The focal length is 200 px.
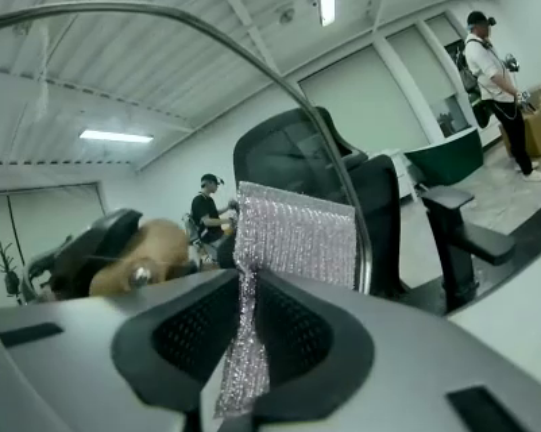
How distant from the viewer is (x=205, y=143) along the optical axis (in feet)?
12.204

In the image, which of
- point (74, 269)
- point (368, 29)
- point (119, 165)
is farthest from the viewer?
point (119, 165)

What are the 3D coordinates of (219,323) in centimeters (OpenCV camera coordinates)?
(-2.5, 5.5, 10.0)

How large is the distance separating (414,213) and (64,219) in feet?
18.155

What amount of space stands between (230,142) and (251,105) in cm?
80.2

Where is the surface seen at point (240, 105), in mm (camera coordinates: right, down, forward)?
(-538, -2028, 3389)

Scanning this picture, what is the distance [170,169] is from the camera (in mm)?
4014

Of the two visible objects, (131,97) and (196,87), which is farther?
(196,87)

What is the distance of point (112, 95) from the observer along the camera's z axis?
1832 millimetres

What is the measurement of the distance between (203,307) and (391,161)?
1.933ft

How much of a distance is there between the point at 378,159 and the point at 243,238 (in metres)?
0.488

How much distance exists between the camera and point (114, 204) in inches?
138.60

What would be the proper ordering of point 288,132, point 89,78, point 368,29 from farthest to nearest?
1. point 368,29
2. point 89,78
3. point 288,132

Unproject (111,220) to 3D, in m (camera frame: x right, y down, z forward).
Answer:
(-0.083, 0.006, 0.091)

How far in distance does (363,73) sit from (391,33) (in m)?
1.010

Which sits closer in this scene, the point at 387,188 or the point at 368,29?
the point at 387,188

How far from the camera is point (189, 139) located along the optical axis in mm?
3768

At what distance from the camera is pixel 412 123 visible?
293.2 cm

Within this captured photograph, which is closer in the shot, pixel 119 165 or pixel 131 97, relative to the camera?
pixel 131 97

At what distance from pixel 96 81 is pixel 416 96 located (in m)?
4.702

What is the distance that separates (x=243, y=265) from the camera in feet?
0.400

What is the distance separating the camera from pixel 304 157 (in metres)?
0.379

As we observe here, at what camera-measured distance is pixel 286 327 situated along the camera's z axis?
9.4cm
